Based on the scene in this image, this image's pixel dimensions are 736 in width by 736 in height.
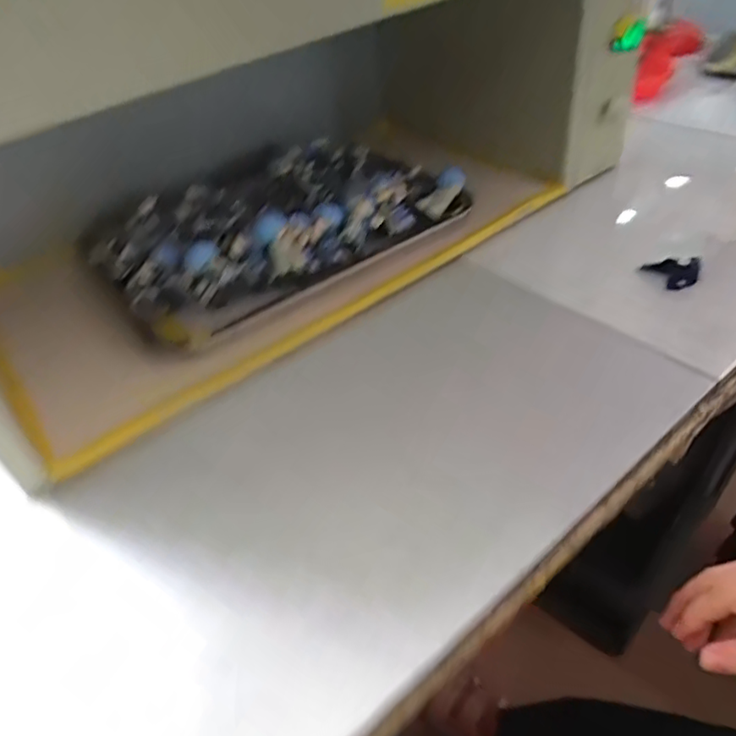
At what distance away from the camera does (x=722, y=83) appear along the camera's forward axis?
0.815 metres

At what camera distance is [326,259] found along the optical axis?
53.8 centimetres

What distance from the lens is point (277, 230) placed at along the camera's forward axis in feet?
1.682

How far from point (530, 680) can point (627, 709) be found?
0.299 meters

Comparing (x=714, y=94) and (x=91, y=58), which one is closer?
(x=91, y=58)

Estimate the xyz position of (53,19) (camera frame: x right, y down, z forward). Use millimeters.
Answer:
(-296, -328, 552)

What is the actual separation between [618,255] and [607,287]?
0.114 m

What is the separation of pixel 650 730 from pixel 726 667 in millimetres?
310

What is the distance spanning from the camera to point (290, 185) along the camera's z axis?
0.574m

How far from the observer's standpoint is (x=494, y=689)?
92.3 centimetres

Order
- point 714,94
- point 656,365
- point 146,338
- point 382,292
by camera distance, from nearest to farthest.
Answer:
point 656,365, point 146,338, point 382,292, point 714,94

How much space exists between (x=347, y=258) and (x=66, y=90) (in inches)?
13.49

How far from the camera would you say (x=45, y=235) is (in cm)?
65.7

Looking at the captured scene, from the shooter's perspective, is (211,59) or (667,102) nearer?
(211,59)

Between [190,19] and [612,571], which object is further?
[612,571]

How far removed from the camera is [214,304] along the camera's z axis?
52.9 cm

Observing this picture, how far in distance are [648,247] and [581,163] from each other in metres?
0.167

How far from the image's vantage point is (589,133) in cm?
63.1

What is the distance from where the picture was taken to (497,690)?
3.027 feet

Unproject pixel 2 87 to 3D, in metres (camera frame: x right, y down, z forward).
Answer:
(-0.370, -0.284, 0.592)

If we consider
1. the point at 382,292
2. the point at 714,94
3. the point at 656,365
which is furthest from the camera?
the point at 714,94

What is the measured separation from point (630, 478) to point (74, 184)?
625 mm

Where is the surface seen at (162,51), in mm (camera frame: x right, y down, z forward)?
(-192, -295, 545)
